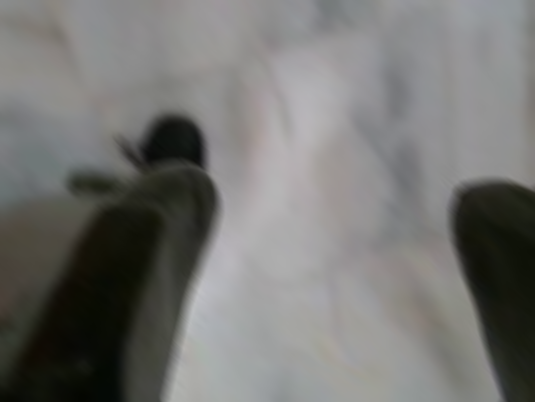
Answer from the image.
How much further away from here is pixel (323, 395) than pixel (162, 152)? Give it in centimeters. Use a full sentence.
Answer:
With pixel (162, 152) set to zero depth, pixel (323, 395) sits at 11.3 centimetres.
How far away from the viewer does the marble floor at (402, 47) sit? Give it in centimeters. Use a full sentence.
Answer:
From where the picture was taken, the marble floor at (402, 47) is about 68.1 centimetres away.
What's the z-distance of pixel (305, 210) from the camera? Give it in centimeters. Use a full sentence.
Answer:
From where the picture was taken, pixel (305, 210) is about 68.9 centimetres away.
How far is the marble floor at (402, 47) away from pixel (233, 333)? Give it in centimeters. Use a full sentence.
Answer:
A straight line from the marble floor at (402, 47) to pixel (233, 333) would be 41.9 centimetres long.
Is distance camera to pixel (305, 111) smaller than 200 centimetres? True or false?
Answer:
True.
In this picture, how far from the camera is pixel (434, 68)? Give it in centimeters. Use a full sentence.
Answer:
The depth of pixel (434, 68) is 69.5 centimetres.
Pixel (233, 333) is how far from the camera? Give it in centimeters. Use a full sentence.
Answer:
The distance between the lens and pixel (233, 333) is 69.4 centimetres.
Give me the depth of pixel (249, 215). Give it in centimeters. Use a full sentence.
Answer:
The scene depth at pixel (249, 215) is 67.5 centimetres.
